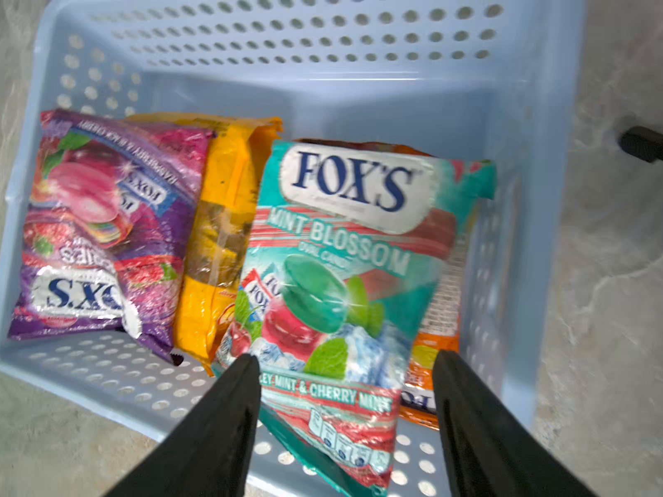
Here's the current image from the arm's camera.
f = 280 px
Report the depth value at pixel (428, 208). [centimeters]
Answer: 13.5
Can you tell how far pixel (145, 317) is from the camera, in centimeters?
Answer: 19.6
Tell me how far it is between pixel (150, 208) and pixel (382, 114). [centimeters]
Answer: 17.8
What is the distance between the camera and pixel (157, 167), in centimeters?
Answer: 19.7
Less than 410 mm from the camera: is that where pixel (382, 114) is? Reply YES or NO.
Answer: YES
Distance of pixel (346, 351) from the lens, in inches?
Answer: 5.6
